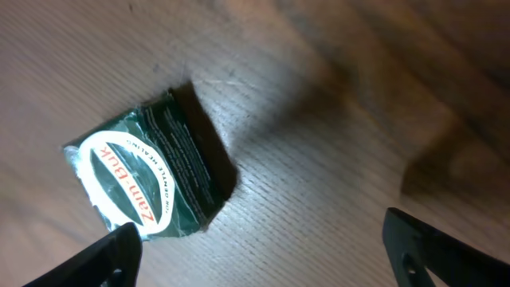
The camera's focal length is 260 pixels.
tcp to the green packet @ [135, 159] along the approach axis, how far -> Something like 3 cm.
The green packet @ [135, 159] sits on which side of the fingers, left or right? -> Should be left.
